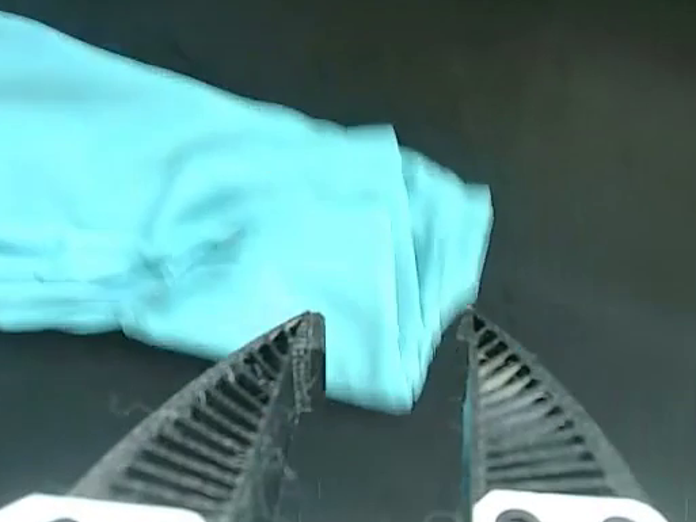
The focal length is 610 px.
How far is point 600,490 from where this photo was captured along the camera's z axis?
0.083 metres

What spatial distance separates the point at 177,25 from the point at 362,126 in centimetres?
11.0

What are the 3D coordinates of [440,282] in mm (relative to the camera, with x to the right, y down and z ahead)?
(48, 11, 325)

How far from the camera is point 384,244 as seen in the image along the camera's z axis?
32.1 centimetres

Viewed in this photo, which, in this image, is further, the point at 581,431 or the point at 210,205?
the point at 210,205

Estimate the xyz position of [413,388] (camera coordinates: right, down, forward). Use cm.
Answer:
(3.3, 6.5, 32.1)

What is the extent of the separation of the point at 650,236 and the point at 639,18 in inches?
4.91

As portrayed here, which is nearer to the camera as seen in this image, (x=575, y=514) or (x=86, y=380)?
(x=575, y=514)

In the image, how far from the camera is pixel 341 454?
12.42 inches

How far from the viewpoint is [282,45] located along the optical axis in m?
0.321

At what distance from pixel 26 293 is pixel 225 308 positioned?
3.78 inches

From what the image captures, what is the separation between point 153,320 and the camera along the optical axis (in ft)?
0.987

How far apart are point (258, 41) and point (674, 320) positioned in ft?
0.888

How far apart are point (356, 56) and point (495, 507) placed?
28.5 centimetres

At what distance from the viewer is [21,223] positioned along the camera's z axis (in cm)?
30.0

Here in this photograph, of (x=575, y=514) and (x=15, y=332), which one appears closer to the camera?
(x=575, y=514)

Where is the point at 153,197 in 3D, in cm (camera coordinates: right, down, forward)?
(-9.8, -3.2, 30.8)

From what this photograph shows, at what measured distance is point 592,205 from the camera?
1.111 feet

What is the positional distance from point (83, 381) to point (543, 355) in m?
0.234

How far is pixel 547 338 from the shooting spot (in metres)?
0.333

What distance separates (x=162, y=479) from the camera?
8.7 centimetres
